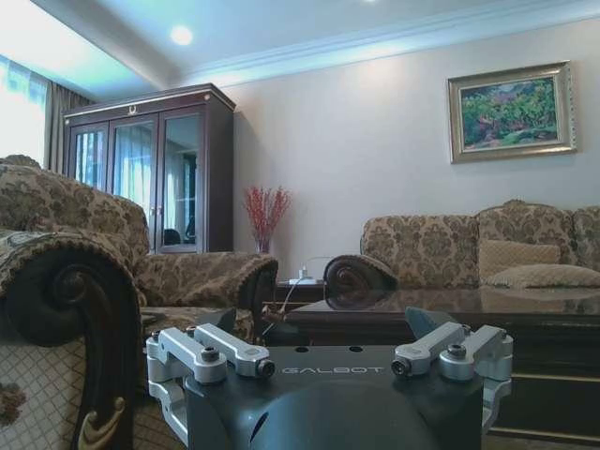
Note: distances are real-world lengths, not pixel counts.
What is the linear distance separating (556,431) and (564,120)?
2.43 metres

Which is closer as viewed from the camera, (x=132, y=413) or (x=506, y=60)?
(x=132, y=413)

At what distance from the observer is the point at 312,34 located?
2845 millimetres

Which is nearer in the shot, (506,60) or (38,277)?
(38,277)

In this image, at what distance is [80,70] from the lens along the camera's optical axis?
9.700 feet

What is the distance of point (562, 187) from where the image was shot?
235.7 cm

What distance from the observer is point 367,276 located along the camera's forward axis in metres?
1.84

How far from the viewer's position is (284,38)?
2.90 m

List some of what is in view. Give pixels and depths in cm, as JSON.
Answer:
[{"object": "table", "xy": [525, 314], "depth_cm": 59.8}]

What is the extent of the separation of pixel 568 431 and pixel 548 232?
6.075ft

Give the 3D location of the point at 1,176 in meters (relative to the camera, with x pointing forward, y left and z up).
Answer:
(1.139, 0.936, 0.167)

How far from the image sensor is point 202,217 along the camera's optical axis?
8.802ft

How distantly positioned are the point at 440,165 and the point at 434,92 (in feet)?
1.80

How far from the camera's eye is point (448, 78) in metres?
2.63

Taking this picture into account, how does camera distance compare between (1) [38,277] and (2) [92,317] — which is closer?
(1) [38,277]

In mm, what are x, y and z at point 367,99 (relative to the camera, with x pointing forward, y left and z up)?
(2810, -501, 996)

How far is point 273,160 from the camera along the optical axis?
2982mm

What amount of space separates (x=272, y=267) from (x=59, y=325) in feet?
3.15
